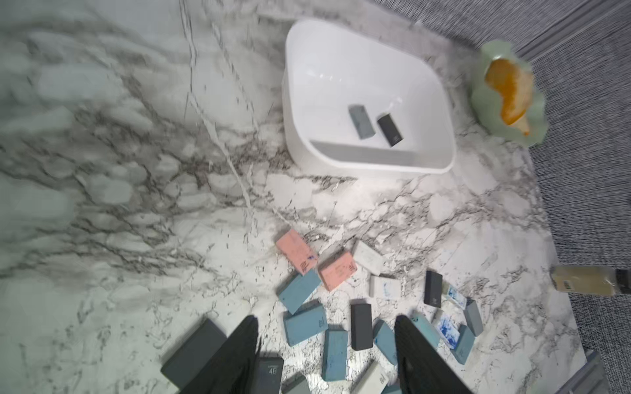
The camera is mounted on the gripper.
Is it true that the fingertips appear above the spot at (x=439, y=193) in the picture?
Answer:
no
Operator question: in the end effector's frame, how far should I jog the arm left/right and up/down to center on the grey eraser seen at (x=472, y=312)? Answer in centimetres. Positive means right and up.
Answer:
(23.2, -21.4)
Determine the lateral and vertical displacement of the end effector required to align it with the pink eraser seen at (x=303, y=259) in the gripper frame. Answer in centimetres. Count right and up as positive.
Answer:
(-2.1, -7.3)
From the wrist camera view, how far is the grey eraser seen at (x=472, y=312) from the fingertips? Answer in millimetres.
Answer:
359
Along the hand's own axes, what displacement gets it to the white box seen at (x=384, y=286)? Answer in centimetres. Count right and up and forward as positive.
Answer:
(7.9, -13.2, 14.4)
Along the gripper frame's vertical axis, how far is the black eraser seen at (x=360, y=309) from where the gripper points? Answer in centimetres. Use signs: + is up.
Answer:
-13.8
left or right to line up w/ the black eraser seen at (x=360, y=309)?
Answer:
right
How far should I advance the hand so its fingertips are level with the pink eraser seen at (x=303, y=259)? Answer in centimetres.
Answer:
12.4
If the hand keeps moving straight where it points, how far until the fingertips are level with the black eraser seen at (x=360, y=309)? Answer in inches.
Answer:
4.6
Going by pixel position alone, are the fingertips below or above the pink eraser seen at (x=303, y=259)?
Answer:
below
